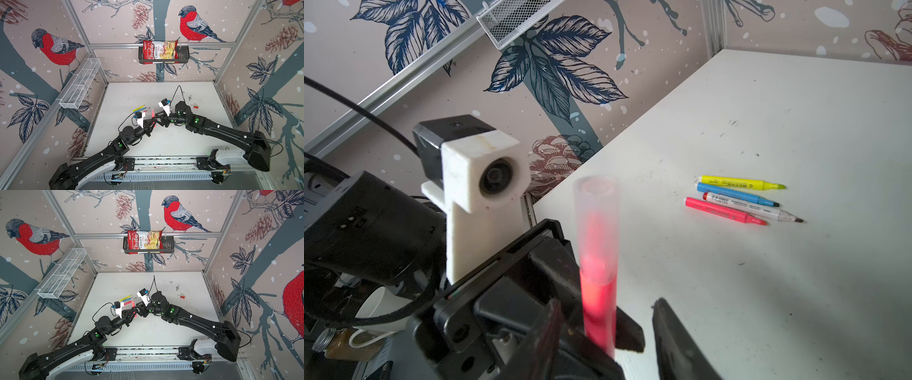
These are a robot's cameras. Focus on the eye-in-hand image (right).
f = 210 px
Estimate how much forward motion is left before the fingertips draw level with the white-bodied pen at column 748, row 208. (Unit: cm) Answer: Around 21.1 cm forward.
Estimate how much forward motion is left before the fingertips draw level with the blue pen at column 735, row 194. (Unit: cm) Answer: Around 24.0 cm forward.
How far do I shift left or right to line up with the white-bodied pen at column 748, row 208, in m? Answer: I'd say 0.217 m right.
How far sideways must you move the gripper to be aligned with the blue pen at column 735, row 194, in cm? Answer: It's 21.1 cm right.
